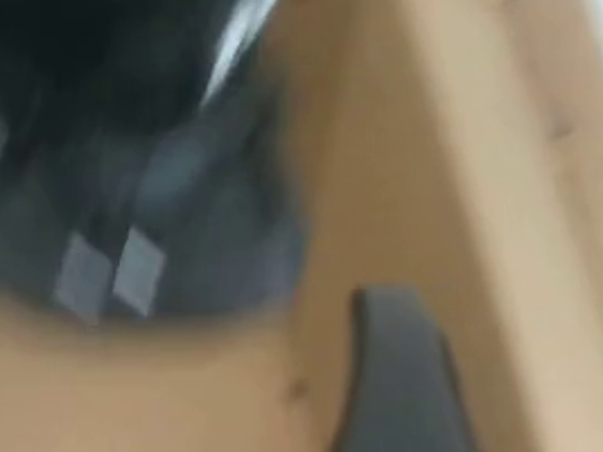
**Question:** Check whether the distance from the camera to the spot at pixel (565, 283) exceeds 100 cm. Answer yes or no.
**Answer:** no

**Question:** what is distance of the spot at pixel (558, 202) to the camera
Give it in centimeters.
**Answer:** 61.6 cm

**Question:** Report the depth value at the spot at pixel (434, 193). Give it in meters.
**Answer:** 0.500 m

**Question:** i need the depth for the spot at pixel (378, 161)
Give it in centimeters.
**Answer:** 52.0 cm

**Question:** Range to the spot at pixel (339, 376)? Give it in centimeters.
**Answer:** 55.6 cm

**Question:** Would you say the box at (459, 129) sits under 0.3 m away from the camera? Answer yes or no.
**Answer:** no

